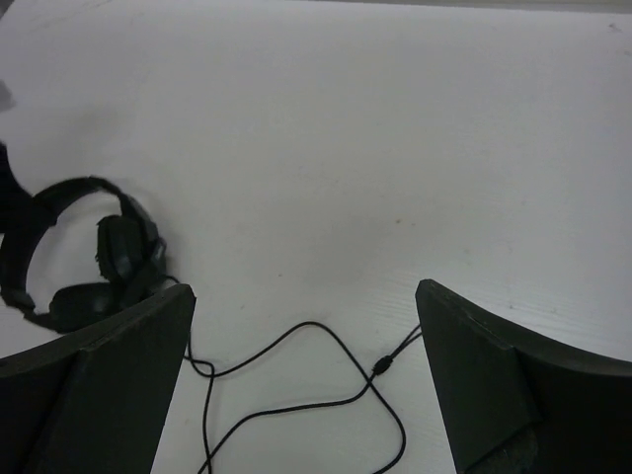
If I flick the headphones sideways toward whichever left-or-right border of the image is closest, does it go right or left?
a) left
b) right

a) left

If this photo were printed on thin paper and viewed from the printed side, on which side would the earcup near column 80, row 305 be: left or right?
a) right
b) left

b) left

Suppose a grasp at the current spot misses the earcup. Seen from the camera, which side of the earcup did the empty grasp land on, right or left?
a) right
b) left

a) right

